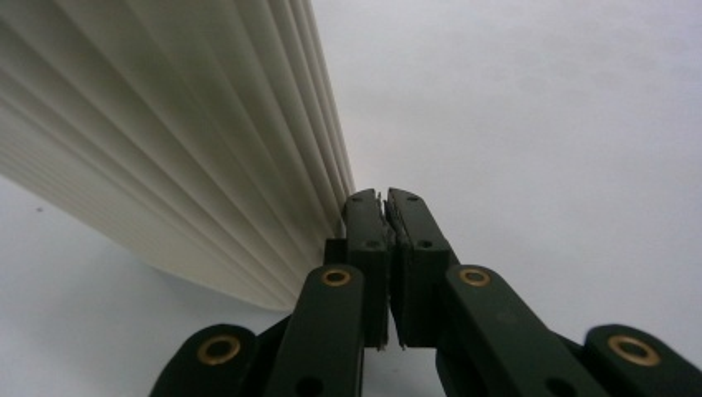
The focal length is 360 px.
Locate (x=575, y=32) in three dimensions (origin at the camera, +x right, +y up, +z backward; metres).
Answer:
(0.107, 0.079, -0.170)

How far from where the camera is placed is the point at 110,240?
15.0cm

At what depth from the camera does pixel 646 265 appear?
4.55 inches

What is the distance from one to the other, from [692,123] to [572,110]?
42 mm

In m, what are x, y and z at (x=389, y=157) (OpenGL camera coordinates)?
(0.016, 0.017, -0.150)

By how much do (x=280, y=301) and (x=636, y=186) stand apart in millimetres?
130

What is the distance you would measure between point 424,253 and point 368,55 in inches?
5.44

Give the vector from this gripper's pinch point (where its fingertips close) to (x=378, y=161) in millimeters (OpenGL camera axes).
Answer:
(3, 22, -38)

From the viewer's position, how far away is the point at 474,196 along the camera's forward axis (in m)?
0.136

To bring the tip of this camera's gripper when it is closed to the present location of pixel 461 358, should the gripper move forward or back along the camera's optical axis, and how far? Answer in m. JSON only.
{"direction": "back", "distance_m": 0.047}

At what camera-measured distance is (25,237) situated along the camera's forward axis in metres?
0.158

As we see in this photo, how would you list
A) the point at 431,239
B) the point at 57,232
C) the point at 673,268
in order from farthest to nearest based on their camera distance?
the point at 57,232 → the point at 673,268 → the point at 431,239

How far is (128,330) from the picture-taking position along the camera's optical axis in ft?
0.427

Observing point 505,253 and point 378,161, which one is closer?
point 505,253

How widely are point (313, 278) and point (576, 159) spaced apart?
0.120 metres

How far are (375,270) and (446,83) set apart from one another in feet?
0.393

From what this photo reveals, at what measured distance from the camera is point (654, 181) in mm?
129

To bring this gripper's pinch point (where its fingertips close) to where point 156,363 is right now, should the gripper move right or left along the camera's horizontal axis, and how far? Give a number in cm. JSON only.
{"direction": "left", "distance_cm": 7.6}

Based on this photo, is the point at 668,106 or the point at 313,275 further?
the point at 668,106

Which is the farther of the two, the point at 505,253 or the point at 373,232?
the point at 505,253

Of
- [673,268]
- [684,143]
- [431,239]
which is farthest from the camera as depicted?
[684,143]

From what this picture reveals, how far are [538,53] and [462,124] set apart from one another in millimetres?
56

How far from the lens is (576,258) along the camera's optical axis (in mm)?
120

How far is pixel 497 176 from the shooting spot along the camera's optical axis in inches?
5.47

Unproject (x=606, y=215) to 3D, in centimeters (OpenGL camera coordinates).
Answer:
(9.0, -0.6, -12.5)

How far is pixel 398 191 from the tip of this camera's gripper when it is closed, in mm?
13

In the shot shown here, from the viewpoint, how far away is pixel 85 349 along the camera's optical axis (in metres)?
0.129
